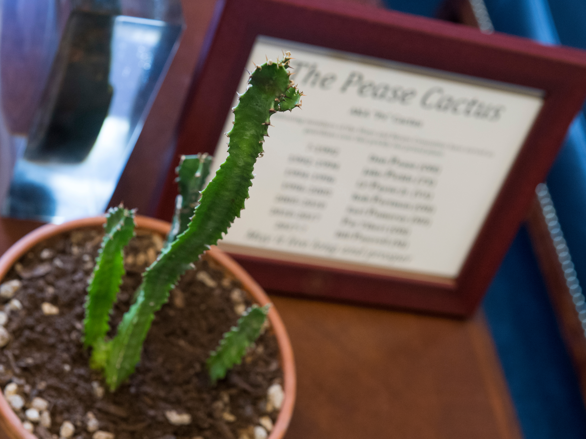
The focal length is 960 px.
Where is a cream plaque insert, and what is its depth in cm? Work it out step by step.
Location: (377, 163)
Edge pixels: (211, 171), (528, 131)
Apparent size = √((528 - 211)² + (171 - 131)²) = 320 px
Physical size ≈ 17.0 cm
Depth = focal length × physical size / apparent size = 960 × 17.0 / 320 = 51.0 cm
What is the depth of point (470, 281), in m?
0.54
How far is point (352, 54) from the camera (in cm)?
47.2
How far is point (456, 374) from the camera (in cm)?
52.7
